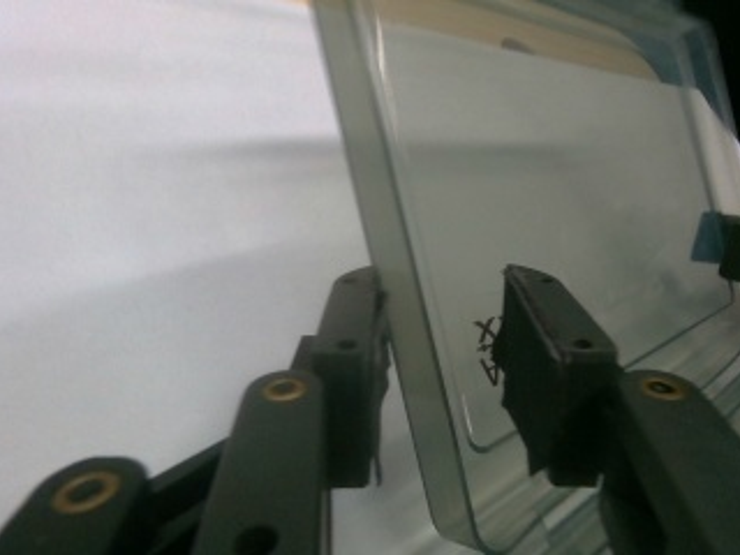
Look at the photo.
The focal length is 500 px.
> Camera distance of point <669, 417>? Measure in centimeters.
approximately 6.1 centimeters
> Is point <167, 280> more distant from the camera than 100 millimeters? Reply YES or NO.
YES
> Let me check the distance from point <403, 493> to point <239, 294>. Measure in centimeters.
approximately 6.4 centimeters
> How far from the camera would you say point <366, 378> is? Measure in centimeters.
approximately 7.1 centimeters
